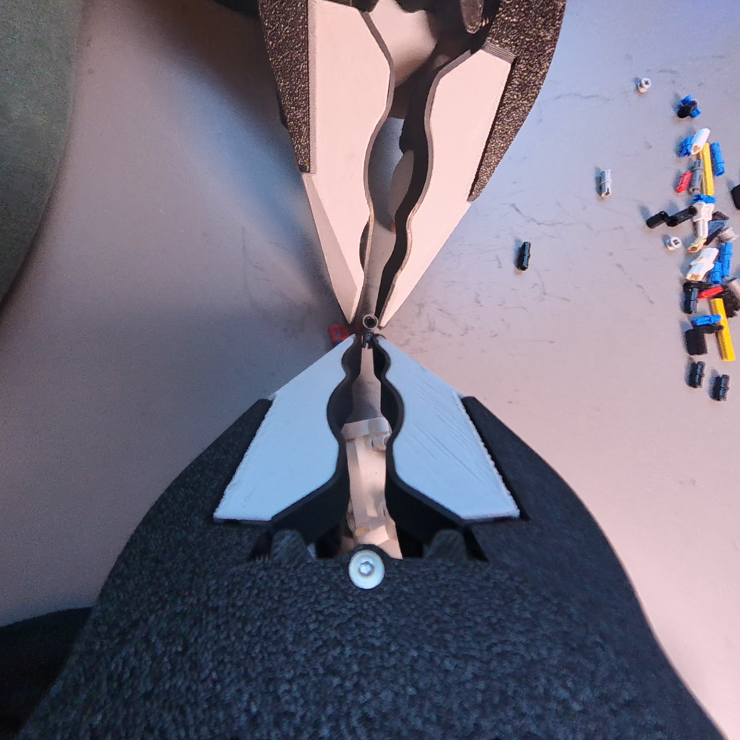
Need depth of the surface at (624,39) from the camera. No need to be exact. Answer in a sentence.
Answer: I'd say 9 inches.
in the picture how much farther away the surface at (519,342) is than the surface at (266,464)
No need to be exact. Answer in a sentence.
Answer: The surface at (519,342) is 4 inches farther back.
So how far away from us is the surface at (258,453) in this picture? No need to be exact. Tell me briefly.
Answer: Estimated at 3 inches.
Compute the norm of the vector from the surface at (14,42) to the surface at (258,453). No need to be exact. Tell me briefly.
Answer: Close to 9 inches.
